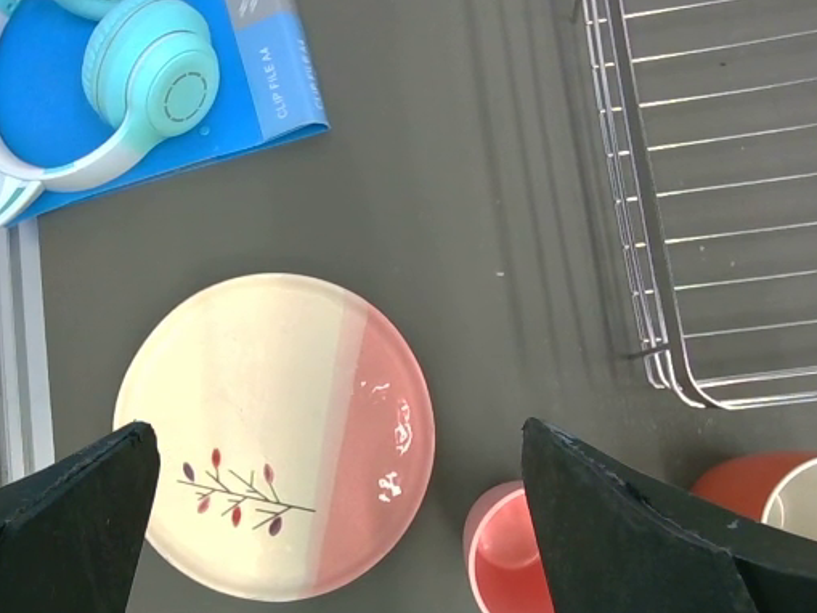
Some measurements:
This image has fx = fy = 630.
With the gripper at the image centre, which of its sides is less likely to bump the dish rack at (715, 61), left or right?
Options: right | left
left
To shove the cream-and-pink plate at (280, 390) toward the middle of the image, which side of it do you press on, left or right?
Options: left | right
left
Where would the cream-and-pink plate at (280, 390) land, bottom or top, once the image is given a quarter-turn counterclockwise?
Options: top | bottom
bottom
